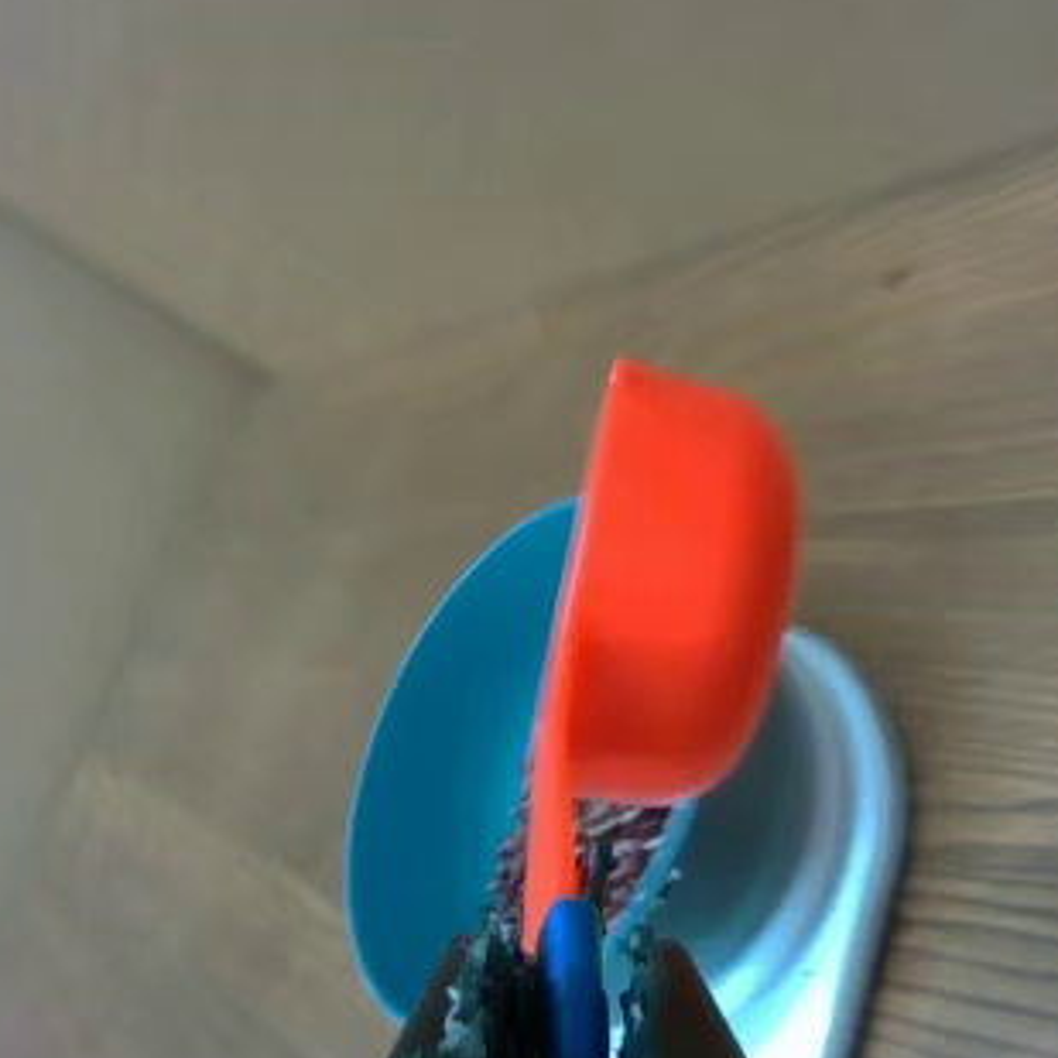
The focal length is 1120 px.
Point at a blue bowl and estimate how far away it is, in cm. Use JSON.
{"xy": [453, 731], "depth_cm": 41.2}
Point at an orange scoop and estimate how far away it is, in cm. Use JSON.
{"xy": [672, 611], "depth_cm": 13.0}
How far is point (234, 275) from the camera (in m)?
0.86
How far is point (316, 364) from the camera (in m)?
0.98
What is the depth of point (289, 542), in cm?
84.1
